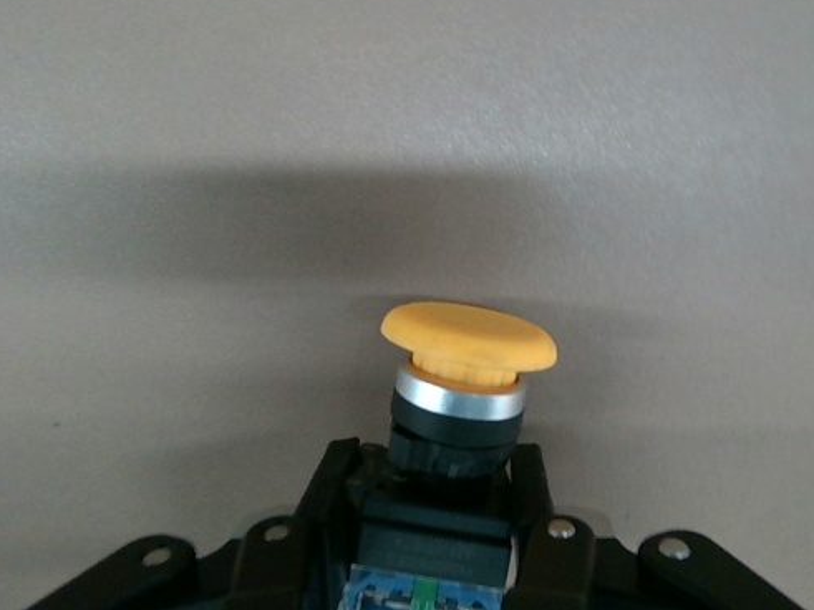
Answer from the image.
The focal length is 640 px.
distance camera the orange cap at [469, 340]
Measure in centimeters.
13.6 centimeters, roughly.
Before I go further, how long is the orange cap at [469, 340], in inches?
I make the orange cap at [469, 340] about 1.6 inches.
